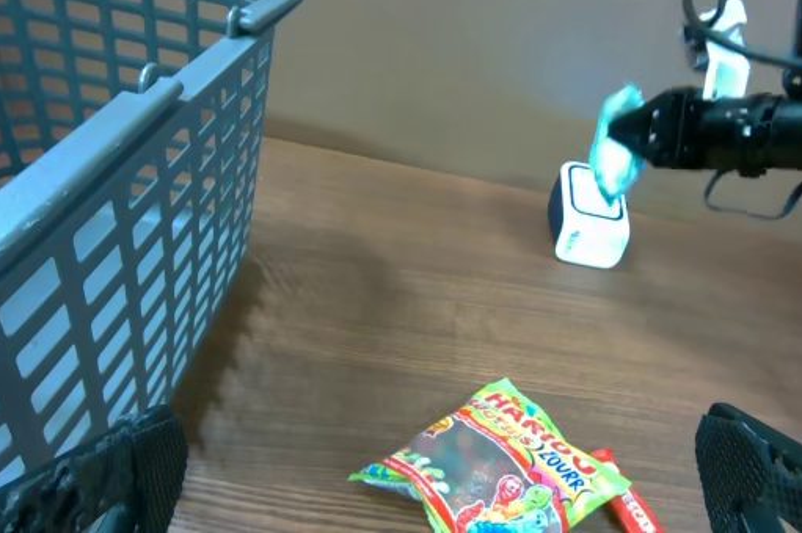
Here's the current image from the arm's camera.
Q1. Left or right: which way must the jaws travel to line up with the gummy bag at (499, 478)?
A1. Right

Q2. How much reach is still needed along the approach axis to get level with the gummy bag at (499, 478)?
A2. About 180 mm

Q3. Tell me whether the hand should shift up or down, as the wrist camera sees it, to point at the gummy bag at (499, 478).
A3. Down

